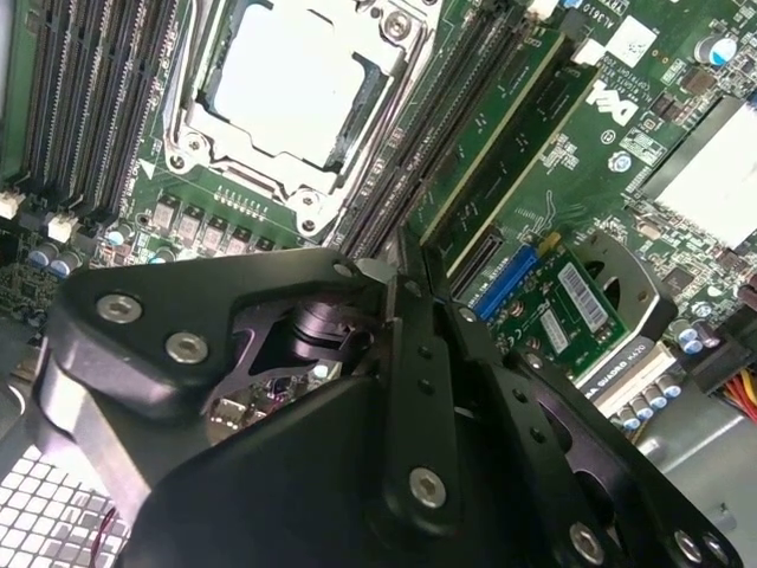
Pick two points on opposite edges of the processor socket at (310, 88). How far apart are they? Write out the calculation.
Physical size ≈ 6.8 cm
Edge pixels: (205, 37), (390, 128)
Apparent size = √((390 − 205)² + (128 − 37)²) = 206 px
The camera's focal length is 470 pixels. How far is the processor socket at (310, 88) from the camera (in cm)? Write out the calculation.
Depth = focal length × physical size / apparent size = 470 × 6.8 / 206 = 15.5 cm
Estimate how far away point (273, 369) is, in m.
0.10
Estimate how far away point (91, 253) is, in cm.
20.4
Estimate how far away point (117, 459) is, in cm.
6.5
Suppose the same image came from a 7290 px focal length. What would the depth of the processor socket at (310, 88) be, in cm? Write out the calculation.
Depth = focal length × physical size / apparent size = 7290 × 6.8 / 206 = 240.6 cm
